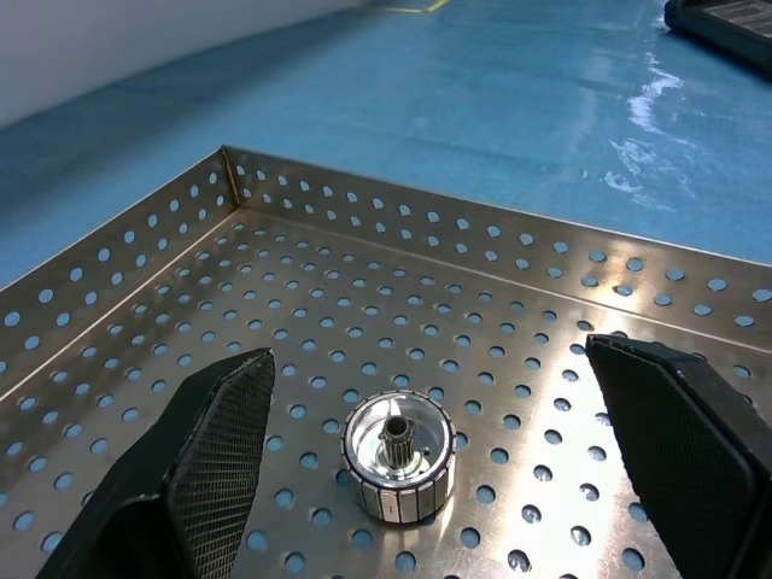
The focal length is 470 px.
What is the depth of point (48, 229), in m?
0.307
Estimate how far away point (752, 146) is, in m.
0.344
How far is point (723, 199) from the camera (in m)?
0.293
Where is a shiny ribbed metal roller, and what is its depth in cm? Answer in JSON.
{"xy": [398, 443], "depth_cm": 15.0}
